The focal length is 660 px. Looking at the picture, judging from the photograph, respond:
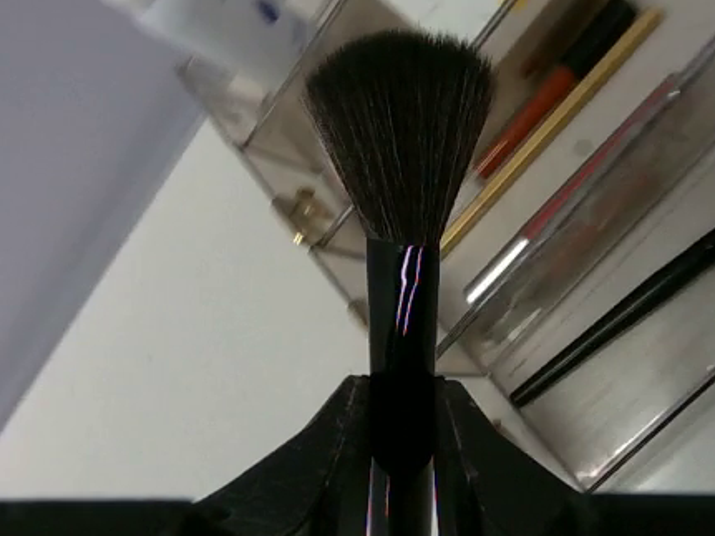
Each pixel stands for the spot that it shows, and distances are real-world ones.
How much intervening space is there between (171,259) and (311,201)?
0.17 meters

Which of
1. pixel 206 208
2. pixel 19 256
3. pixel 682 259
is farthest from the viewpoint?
pixel 19 256

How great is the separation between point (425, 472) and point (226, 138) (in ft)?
0.84

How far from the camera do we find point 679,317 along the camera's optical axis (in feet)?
0.86

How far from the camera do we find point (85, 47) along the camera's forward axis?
0.42 meters

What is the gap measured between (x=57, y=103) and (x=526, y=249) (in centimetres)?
34.0

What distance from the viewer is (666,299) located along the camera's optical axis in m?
0.27

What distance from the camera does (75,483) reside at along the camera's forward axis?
0.51 meters

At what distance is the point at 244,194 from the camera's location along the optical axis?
438mm

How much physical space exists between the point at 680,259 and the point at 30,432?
1.741ft

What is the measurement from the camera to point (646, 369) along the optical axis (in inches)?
10.50

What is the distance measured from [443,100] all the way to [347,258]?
20.1 cm

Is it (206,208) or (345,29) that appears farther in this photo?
(206,208)

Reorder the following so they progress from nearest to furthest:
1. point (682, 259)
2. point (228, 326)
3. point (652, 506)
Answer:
point (652, 506) < point (682, 259) < point (228, 326)

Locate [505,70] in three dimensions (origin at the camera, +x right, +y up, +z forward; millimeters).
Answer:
(66, 88, 293)

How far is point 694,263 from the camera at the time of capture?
0.26 metres

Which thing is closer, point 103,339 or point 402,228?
point 402,228

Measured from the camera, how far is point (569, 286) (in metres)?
0.29

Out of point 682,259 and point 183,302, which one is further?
point 183,302

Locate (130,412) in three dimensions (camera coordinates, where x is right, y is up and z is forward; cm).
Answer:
(-16.5, -10.5, 48.1)

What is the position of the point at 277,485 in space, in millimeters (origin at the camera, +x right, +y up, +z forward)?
(-10, -28, 85)

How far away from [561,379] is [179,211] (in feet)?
0.99

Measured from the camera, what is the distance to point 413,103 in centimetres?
12.1
